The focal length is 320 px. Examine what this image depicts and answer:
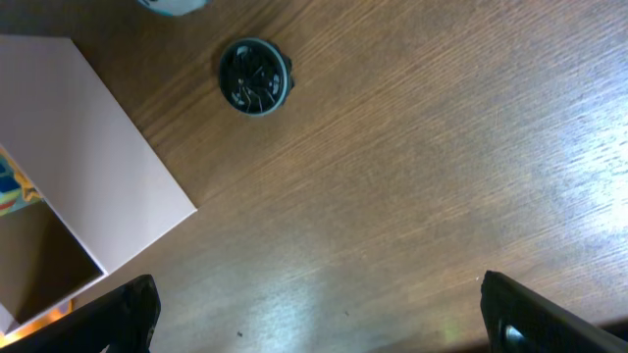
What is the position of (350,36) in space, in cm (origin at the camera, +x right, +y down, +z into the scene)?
(2.7, -9.5, 21.7)

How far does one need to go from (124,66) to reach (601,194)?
14.85 inches

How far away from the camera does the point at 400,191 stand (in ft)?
0.808

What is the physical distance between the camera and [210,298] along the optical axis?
34.7 cm

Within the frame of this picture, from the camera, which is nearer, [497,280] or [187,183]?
[497,280]

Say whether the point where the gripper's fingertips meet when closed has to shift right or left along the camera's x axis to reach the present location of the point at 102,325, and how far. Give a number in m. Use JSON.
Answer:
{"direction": "left", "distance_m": 0.048}

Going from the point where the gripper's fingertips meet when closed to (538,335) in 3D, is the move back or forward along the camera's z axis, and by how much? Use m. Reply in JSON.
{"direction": "back", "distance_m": 0.026}

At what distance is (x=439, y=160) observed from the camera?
9.06 inches

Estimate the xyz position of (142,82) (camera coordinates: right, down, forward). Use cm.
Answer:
(-14.6, -8.0, 27.5)

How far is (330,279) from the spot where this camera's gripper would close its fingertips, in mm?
210

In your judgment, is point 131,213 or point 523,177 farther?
point 131,213

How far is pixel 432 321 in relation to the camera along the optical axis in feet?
0.920

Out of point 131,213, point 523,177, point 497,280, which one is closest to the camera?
point 497,280

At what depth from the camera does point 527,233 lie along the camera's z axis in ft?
0.760

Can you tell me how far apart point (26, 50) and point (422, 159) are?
306 millimetres

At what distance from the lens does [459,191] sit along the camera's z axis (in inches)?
9.22

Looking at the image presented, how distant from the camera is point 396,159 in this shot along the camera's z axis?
23.8cm

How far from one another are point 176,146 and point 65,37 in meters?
0.137

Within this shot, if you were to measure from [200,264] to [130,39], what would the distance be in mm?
221

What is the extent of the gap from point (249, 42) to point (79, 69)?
0.164m

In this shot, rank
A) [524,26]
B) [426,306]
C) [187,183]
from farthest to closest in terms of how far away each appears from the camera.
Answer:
[187,183] > [426,306] > [524,26]

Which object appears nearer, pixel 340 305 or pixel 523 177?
pixel 523 177

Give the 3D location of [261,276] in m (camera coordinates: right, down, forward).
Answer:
(-0.049, 0.100, 0.315)

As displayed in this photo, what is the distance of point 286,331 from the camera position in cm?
33.4

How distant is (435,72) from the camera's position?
211 millimetres

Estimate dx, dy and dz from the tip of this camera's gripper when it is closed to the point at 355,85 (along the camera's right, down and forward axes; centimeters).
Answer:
(3.2, -9.9, 13.3)

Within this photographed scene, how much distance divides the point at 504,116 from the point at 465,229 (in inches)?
3.49
